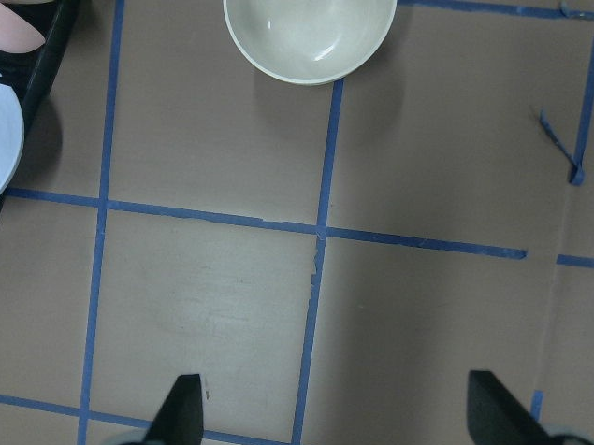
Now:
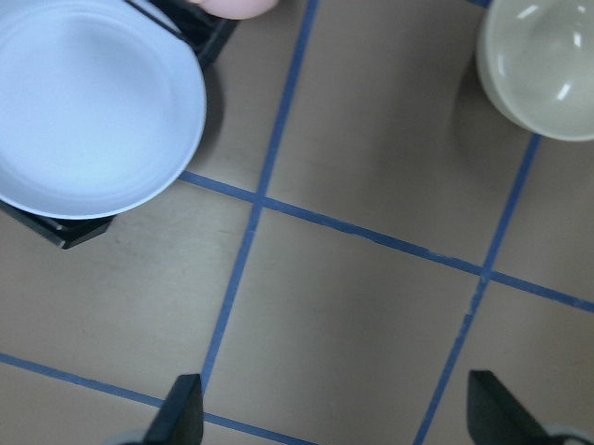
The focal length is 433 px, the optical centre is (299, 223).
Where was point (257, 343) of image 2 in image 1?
[127, 337]
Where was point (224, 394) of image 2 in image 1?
[107, 393]
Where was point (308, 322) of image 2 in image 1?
[167, 309]
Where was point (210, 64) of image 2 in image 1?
[44, 98]
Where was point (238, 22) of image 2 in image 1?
[58, 62]
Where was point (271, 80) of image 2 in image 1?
[93, 101]
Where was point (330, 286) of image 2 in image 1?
[180, 270]
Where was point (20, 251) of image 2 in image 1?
out of view
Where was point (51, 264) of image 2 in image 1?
out of view
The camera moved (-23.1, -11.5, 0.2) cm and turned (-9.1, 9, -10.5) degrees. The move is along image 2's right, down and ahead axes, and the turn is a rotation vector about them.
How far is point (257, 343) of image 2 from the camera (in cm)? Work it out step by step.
Match in image 1: (127, 337)
Lens distortion: small
Without the rotation = (127, 337) rotated by (9.1, -9, 10.5) degrees = (35, 231)
Disparity in x = 35 - 257 = -222 px
Pixels from centre = 35 - 299 = -264 px
Depth = (focal length * move right - pixels from centre * move ahead) / disparity = (433 * (-23.1) - (-264) * 0.2) / (-222) = (-10002.3 - (-52.8)) / (-222) = -9949.5 / (-222) = 44.8 cm
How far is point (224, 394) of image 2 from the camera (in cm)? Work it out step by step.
Match in image 1: (107, 393)
Lens distortion: small
Without the rotation = (107, 393) rotated by (9.1, -9, 10.5) degrees = (6, 284)
Disparity in x = 6 - 224 = -218 px
Pixels from centre = 6 - 299 = -293 px
Depth = (focal length * move right - pixels from centre * move ahead) / disparity = (433 * (-23.1) - (-293) * 0.2) / (-218) = (-10002.3 - (-58.6)) / (-218) = -9943.7 / (-218) = 45.6 cm
